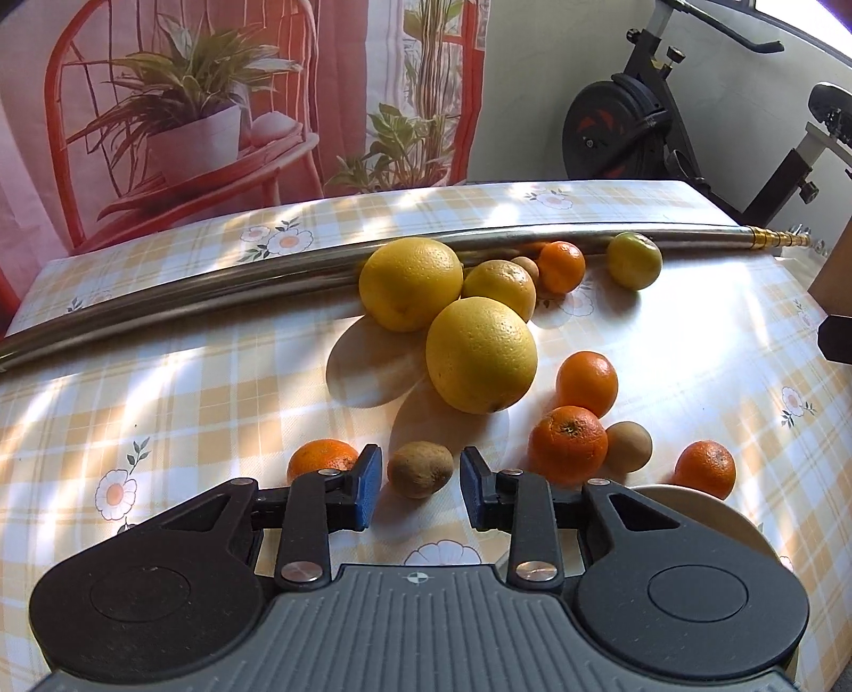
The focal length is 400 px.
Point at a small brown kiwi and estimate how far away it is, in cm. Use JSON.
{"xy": [421, 470], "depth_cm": 16.1}
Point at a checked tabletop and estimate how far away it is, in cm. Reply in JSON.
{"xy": [176, 394], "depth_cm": 20.2}
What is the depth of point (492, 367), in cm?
17.2
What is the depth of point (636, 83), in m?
0.794
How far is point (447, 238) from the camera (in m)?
0.258
